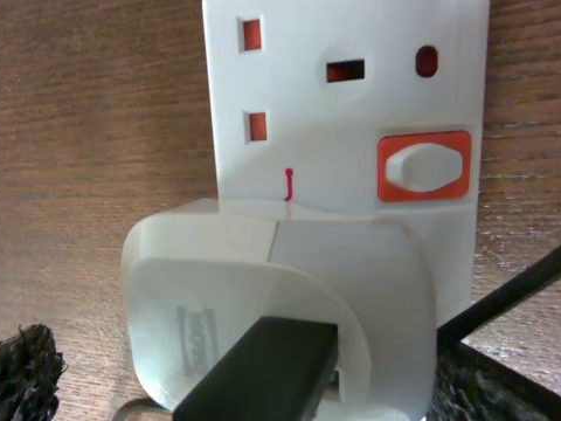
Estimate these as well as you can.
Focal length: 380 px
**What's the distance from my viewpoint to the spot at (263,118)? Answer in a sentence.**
From the lens, the spot at (263,118) is about 9.8 cm away.

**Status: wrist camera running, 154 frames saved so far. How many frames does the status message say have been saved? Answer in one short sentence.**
The status message says 154 frames have been saved.

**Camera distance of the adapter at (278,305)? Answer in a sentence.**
The adapter at (278,305) appears at a camera distance of 7.0 cm.

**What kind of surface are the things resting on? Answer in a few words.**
A brown wood-grain surface

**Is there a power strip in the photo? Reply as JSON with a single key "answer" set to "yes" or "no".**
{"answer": "yes"}

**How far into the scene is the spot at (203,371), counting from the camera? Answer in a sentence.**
Relative to the camera, the spot at (203,371) sits at a depth of 7.9 cm.

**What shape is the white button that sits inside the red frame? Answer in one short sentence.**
The button is oval.

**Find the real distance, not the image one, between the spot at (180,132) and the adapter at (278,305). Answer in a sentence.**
The spot at (180,132) and the adapter at (278,305) are 8.5 cm apart.

